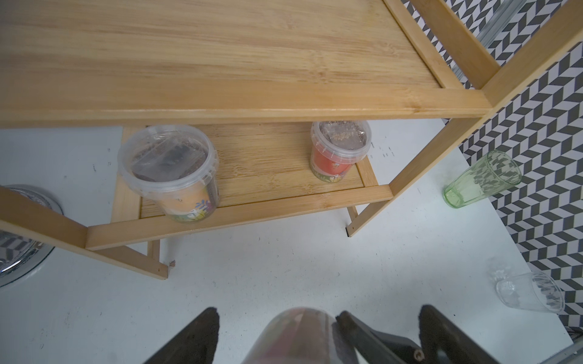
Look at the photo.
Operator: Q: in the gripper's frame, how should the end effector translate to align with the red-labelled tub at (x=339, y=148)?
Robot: 34 millimeters to the right and 29 millimeters up
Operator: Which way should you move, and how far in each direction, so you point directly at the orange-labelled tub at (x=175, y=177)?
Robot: 105 millimeters to the left and 26 millimeters up
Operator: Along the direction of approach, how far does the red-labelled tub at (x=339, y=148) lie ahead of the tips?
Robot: 157 millimeters
